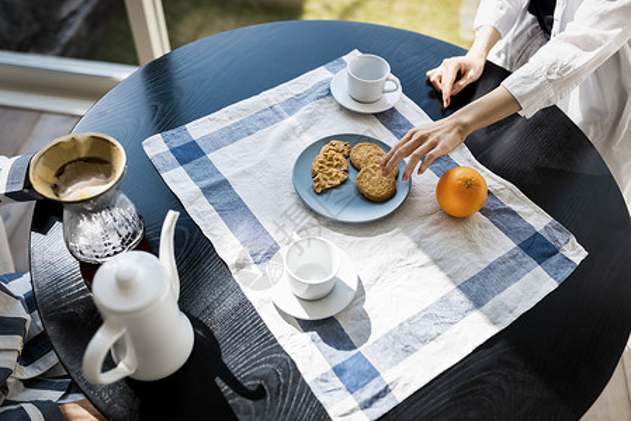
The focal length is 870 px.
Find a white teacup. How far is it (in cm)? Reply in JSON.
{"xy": [311, 267], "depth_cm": 128.9}
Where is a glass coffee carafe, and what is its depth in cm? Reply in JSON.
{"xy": [89, 194], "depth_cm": 117.2}
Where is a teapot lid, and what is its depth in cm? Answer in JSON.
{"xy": [129, 282], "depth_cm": 107.9}
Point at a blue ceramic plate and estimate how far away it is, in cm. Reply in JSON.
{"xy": [347, 191], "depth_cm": 141.7}
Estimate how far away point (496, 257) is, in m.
1.334
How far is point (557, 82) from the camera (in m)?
1.478
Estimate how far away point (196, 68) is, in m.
1.630
